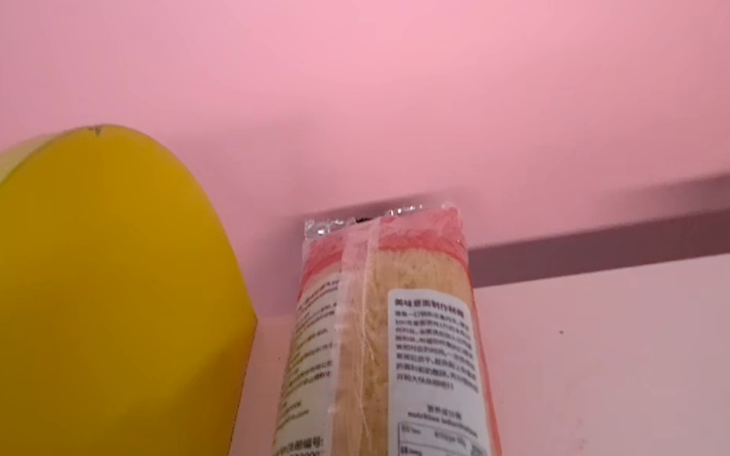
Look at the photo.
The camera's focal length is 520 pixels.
> From the camera, how far is the point at column 683, row 192 in cm? Use a full sentence.
The camera sees the point at column 683, row 192 at a depth of 36.1 cm.
> The point at column 141, row 69 — depth in cm? Use a full sentence.
The point at column 141, row 69 sits 30.7 cm from the camera.
> Ranking the point at column 236, row 442 and the point at column 436, row 116 by distance from the camera, which comes out farther? Use a full sentence.
Seen from the camera, of the point at column 236, row 442 and the point at column 436, row 116 the further one is the point at column 436, row 116.
> How far away from the viewer does the point at column 485, row 313 sit in cm? Use a full sentence.
The z-distance from the camera to the point at column 485, row 313 is 24.2 cm.
> Find the difference in distance from the camera, the point at column 627, row 142 versus the point at column 149, row 352. Give it in cm. Use a full sentence.
The range offset of the point at column 627, row 142 beyond the point at column 149, row 352 is 18.5 cm.
